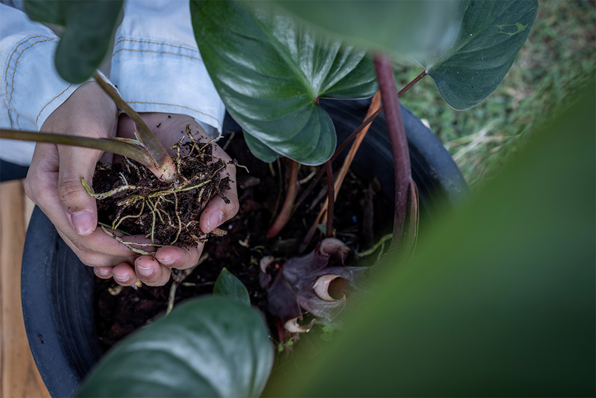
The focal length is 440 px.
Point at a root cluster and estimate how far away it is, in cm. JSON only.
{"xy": [160, 198], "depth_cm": 28.3}
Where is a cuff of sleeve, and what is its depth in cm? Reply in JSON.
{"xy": [166, 81], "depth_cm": 33.9}
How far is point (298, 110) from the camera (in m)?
0.240
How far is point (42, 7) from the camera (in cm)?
17.8
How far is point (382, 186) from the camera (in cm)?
38.8
